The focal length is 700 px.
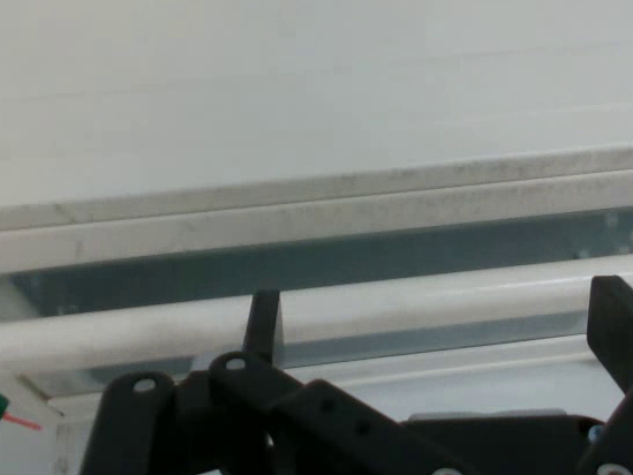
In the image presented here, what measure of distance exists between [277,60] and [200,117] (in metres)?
0.05

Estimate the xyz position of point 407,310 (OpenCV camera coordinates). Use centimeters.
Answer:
(3.7, 3.0, 28.2)

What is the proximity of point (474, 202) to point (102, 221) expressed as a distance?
159 millimetres

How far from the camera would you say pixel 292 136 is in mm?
290

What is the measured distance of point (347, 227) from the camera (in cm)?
30.9

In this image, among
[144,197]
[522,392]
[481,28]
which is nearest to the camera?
[144,197]

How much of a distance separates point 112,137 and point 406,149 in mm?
122

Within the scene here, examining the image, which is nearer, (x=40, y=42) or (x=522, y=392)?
(x=40, y=42)

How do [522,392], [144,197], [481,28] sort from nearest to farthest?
[144,197] < [481,28] < [522,392]

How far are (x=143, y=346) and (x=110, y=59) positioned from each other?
0.428ft

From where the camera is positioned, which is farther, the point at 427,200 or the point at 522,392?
the point at 522,392

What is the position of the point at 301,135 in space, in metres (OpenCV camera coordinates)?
(-0.006, -0.043, 0.291)

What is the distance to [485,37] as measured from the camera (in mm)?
318

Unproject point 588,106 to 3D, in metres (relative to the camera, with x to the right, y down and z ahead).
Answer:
(0.116, -0.056, 0.298)

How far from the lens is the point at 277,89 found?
0.994 ft

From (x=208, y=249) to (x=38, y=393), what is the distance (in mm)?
229

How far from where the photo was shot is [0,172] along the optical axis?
0.914 ft

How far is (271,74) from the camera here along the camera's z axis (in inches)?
12.11

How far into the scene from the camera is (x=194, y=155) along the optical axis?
0.28 m

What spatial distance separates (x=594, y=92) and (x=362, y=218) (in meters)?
0.11

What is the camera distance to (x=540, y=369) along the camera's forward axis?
0.58 meters

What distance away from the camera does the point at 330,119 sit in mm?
295

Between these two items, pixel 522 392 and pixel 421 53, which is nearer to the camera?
pixel 421 53
